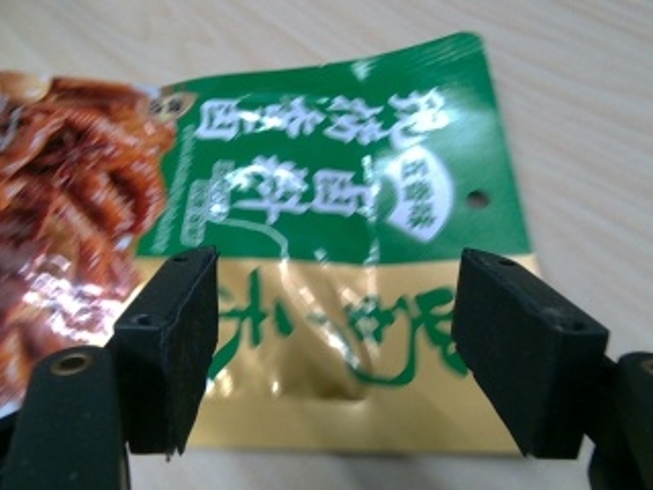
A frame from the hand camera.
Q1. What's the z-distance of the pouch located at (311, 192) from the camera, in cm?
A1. About 16.4 cm

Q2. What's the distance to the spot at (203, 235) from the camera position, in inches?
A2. About 6.1 in

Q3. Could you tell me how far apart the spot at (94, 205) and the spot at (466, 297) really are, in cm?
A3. About 13.4 cm

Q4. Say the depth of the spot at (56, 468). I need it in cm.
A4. About 4.5 cm

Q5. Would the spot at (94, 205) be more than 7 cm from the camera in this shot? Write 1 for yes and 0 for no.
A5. 1

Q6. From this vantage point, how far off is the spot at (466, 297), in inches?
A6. About 3.8 in

